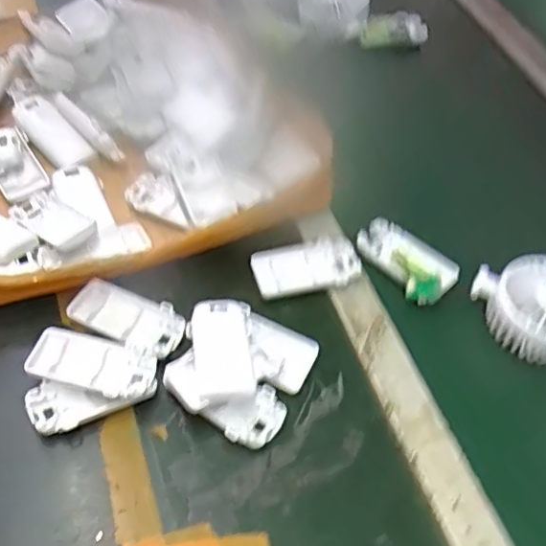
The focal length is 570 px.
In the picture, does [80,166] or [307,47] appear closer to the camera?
[80,166]

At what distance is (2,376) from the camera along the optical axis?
0.419 meters

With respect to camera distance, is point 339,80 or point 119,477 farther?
point 339,80

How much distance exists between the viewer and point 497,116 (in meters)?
0.895

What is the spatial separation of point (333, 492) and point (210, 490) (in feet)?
0.304

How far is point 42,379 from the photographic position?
412 mm

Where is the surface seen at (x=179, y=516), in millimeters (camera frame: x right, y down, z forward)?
(-65, 172, 377)

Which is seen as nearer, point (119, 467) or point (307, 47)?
point (119, 467)

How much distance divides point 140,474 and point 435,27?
71.7cm

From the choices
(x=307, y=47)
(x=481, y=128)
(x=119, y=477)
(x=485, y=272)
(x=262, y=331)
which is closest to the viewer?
(x=119, y=477)

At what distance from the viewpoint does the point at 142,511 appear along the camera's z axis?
1.226ft

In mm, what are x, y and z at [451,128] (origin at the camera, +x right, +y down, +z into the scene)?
(248, -194, 905)

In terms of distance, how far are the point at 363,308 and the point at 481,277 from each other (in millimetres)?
112

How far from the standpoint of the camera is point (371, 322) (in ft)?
1.707

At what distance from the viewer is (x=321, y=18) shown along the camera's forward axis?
0.807 metres

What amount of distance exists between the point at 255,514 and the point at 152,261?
229mm

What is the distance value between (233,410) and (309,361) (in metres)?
0.080

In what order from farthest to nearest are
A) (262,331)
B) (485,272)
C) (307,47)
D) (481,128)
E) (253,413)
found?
(481,128)
(307,47)
(485,272)
(262,331)
(253,413)

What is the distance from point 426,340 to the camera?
0.606m

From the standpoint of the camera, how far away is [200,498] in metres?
0.389

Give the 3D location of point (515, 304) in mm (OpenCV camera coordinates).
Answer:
(207, 32, 527)

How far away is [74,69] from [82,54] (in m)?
0.024

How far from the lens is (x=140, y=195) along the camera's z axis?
0.569 meters
